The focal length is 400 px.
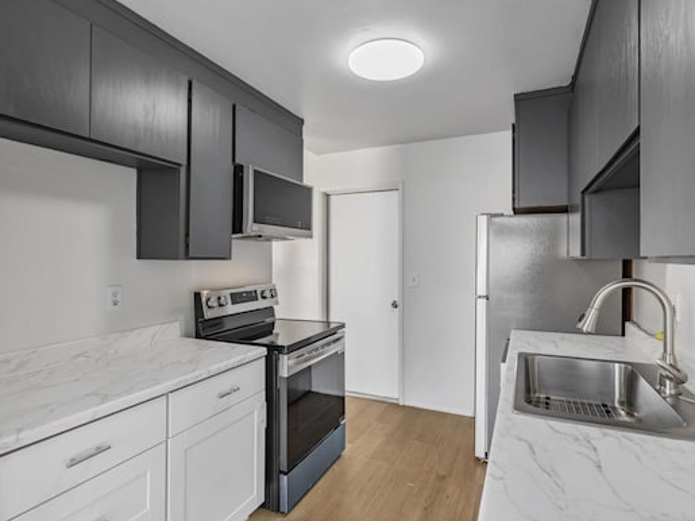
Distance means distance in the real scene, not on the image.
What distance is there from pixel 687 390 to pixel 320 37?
195cm

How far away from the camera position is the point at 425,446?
2726 mm

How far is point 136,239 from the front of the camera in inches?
79.7

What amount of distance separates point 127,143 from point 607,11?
180 centimetres

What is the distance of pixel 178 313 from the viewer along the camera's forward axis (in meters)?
2.23

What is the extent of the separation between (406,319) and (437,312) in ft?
0.91

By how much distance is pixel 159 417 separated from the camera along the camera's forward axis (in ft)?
4.62

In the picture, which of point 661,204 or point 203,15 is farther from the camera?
point 203,15

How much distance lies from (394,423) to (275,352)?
5.16 feet

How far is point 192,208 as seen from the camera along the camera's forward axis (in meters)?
1.97

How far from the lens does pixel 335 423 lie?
2480 millimetres

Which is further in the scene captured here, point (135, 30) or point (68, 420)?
point (135, 30)

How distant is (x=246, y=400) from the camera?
1835 millimetres

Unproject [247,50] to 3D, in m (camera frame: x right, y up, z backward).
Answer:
(-0.49, 1.03, -2.00)

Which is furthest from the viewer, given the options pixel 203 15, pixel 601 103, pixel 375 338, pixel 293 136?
pixel 375 338

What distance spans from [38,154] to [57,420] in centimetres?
110

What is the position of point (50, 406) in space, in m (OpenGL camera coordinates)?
(-0.89, -0.44, -1.19)

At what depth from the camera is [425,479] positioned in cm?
231

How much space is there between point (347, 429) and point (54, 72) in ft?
8.88

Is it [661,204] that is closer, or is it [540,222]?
[661,204]

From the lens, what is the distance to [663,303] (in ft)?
4.11

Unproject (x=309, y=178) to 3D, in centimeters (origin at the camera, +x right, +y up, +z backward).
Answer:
(-36, 78, -387)

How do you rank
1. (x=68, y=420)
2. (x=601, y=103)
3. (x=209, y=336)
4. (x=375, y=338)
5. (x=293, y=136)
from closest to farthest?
(x=68, y=420) < (x=601, y=103) < (x=209, y=336) < (x=293, y=136) < (x=375, y=338)
